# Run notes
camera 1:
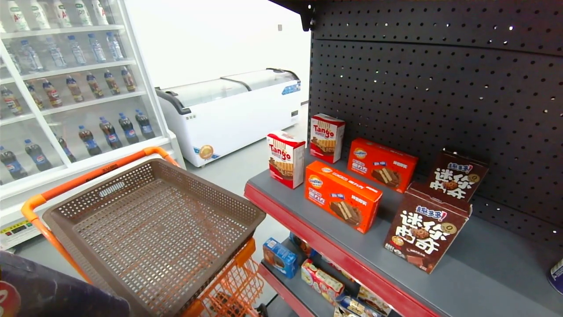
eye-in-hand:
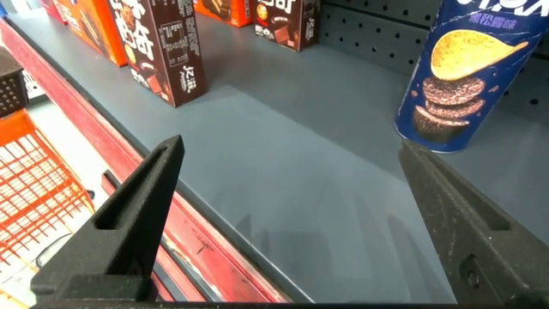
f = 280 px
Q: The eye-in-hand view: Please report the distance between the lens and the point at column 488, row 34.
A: Depth: 15.2 centimeters.
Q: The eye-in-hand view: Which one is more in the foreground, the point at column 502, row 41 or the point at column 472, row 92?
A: That's the point at column 502, row 41.
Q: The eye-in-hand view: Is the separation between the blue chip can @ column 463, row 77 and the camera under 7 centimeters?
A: no
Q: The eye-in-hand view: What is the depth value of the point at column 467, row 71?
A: That's 16.7 centimeters.
